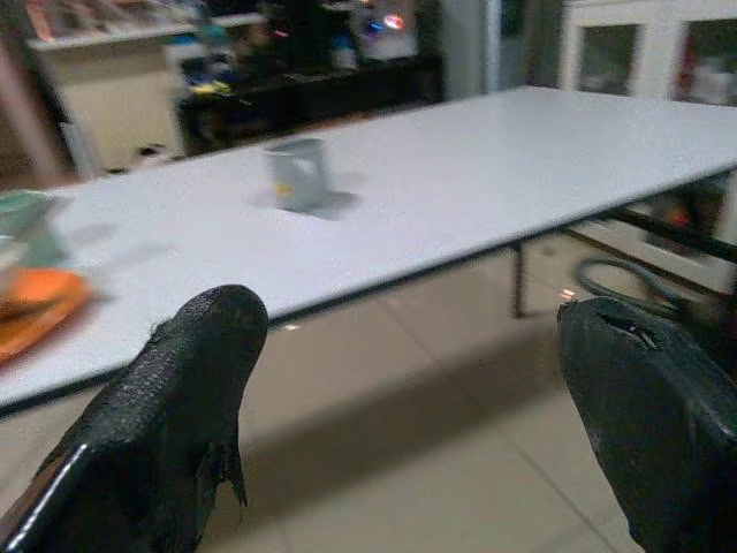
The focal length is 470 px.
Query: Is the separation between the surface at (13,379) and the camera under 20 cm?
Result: Nope
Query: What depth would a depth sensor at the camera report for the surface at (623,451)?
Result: ~7.7 cm
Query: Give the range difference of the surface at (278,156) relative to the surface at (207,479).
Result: ~49.4 cm
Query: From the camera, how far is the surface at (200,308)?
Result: ~8.3 cm
